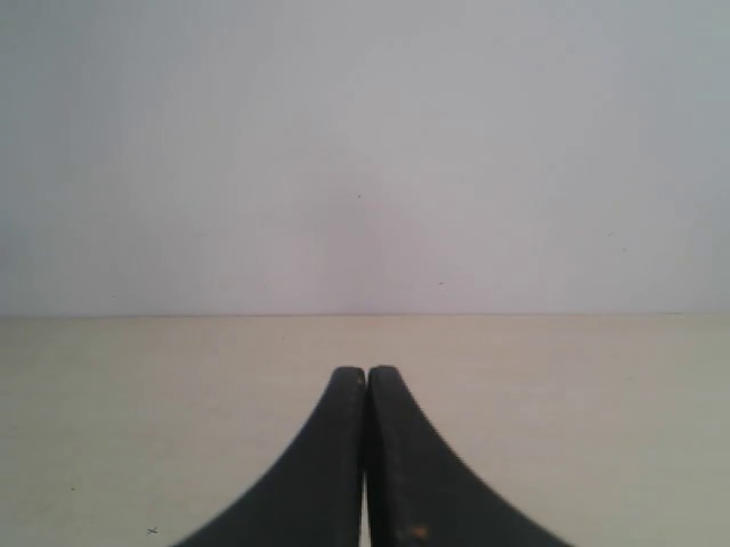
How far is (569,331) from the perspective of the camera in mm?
648

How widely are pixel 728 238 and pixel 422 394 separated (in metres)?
0.37

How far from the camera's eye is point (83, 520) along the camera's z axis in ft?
1.48

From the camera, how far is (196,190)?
76.0 centimetres

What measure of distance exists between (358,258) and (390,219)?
0.232ft

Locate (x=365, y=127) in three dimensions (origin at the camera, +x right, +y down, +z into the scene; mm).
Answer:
(3, -147, 666)

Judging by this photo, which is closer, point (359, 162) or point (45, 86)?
point (359, 162)

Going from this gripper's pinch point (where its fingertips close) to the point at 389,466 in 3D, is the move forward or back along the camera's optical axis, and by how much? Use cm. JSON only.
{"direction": "back", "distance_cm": 4.1}

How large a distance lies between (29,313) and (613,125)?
904mm

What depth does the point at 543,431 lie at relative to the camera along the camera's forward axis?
0.48 meters

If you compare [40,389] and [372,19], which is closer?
[372,19]

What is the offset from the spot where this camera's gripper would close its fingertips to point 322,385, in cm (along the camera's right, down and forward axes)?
(-4.5, 11.0, 47.8)

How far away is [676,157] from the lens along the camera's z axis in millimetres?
591

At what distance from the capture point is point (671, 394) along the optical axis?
1.676 feet

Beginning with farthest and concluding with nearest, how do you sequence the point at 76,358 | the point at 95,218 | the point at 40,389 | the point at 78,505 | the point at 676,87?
the point at 95,218
the point at 76,358
the point at 40,389
the point at 676,87
the point at 78,505

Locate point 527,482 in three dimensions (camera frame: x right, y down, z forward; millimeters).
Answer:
(125, 176, 429)

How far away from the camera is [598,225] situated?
63.8 centimetres

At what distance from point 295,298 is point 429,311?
18.7cm

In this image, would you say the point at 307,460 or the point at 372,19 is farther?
the point at 372,19

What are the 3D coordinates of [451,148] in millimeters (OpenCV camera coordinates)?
(101, -118, 648)

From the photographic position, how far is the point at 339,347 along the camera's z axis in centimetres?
67.8

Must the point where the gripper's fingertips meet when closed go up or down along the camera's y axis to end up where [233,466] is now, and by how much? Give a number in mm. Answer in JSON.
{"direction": "down", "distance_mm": 154}

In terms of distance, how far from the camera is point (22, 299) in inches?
36.28

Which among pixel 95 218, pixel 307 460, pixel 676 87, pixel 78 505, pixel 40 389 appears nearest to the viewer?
pixel 307 460

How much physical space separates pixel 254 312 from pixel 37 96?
41.6cm

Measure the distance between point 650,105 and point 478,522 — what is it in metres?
0.61

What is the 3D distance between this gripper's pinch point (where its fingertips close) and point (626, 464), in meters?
0.40
